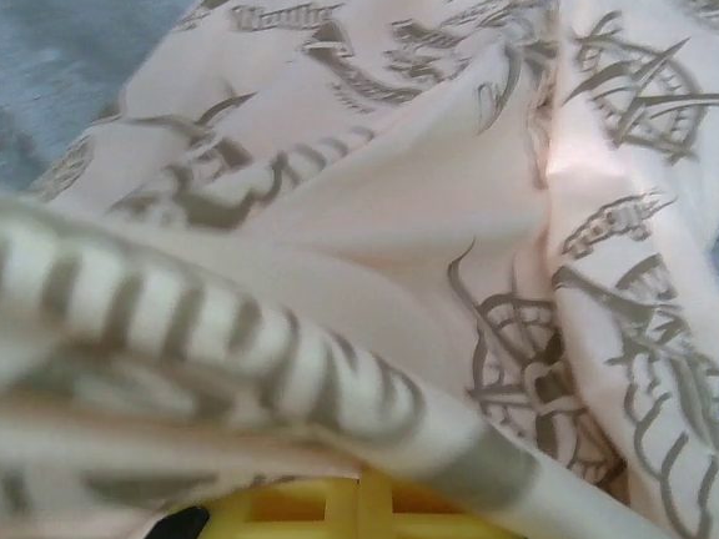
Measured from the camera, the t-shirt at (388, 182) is 161 mm away.
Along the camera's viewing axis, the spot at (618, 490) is 129 mm out.
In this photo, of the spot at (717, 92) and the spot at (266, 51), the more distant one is the spot at (266, 51).
